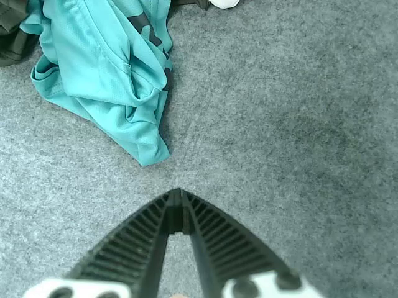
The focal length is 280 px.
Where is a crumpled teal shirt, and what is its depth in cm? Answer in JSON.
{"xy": [100, 69], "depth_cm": 23.5}
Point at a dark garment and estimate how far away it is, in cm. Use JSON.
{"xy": [11, 34], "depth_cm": 25.4}
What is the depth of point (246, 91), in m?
0.268
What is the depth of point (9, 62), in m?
0.268
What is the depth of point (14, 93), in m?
0.276
